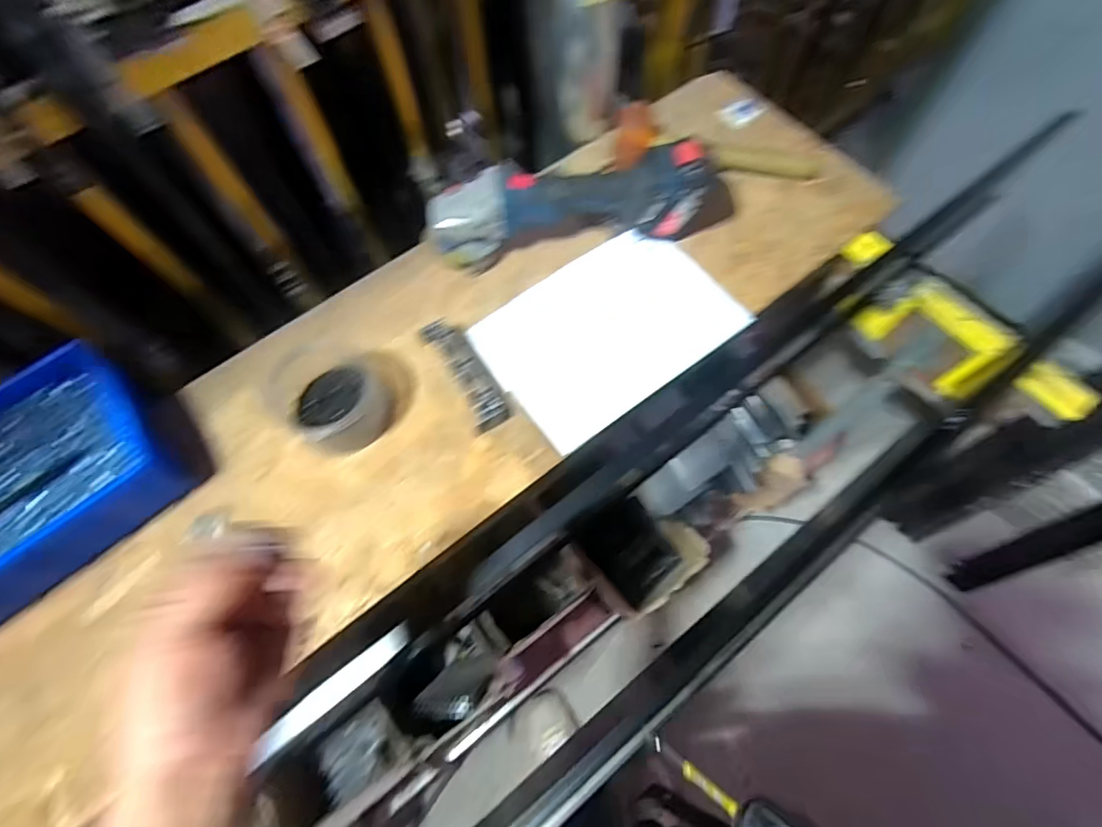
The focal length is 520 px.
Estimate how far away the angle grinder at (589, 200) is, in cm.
67.3
